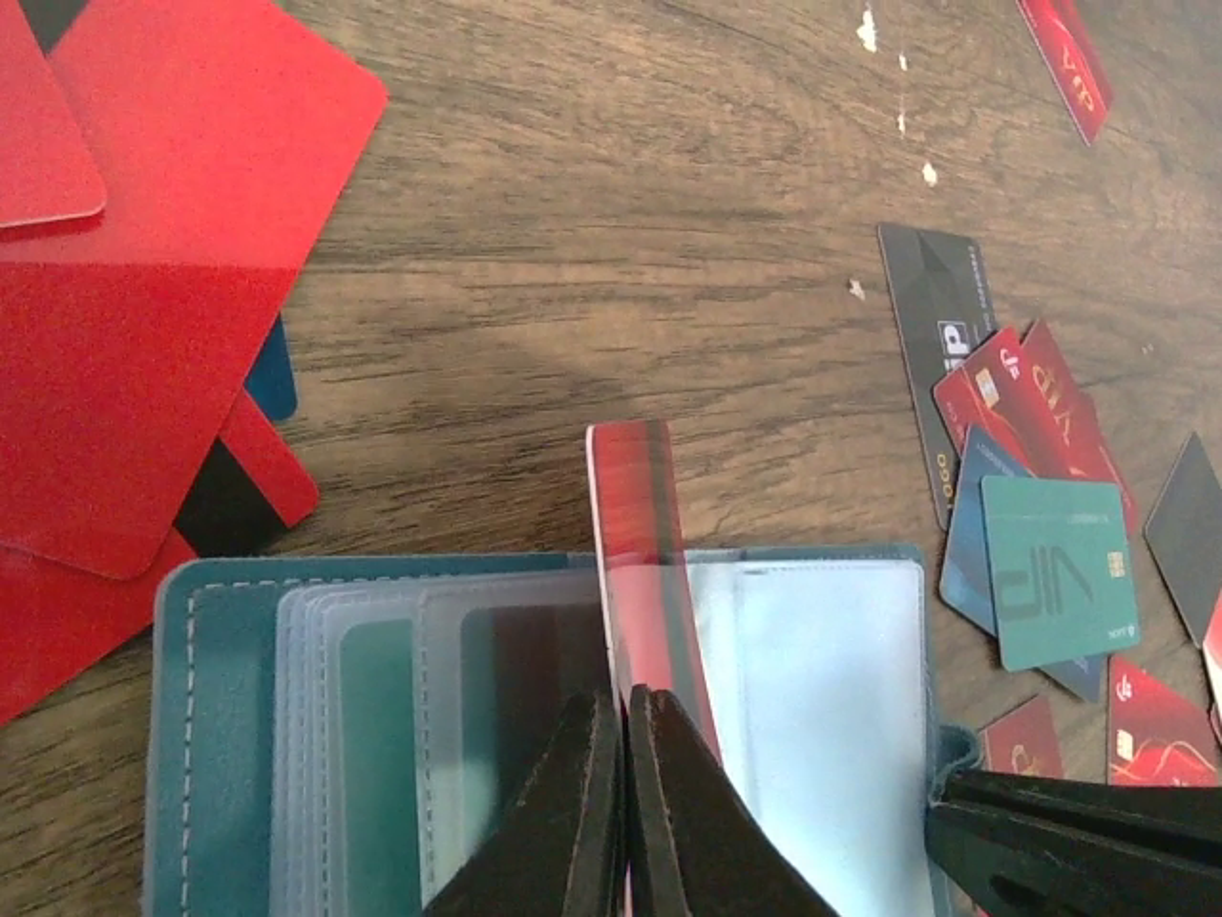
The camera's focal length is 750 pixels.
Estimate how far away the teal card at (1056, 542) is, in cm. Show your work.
Real size: about 5.4 cm
Opposite edges: (1048, 479), (1072, 657)
Size in the image = sqrt((1072 - 1048)^2 + (657 - 479)^2) = 180 px
Distance from the camera = focal length * real size / size in the image = 750 * 5.4 / 180 = 22.5 cm
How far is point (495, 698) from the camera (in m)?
0.091
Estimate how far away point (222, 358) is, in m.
0.101
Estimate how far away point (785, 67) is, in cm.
19.2
